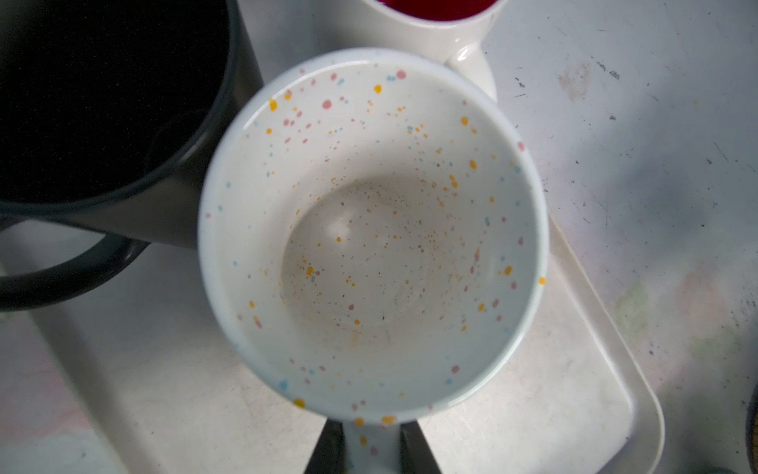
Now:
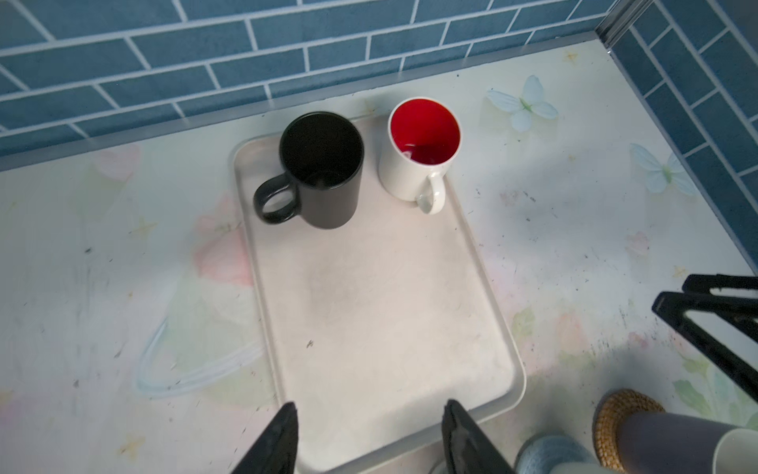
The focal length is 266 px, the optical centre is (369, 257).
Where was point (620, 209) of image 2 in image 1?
out of view
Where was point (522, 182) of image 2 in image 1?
[592, 44]
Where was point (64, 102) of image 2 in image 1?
out of view
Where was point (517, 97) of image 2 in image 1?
out of view
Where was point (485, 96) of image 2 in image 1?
out of view
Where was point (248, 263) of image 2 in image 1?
[76, 381]
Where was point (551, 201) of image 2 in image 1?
[645, 71]
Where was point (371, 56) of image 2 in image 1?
out of view
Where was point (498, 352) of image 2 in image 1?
[604, 378]
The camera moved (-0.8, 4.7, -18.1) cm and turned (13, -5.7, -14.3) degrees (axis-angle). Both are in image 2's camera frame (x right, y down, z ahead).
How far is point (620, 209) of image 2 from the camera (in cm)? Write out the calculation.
In image 1: out of view, so can't triangulate
Depth ≈ 39.2 cm
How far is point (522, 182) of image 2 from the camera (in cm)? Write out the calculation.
In image 1: (592, 44)
Lens distortion: small, but non-square pixels can throw off triangulation
Depth ≈ 38.7 cm
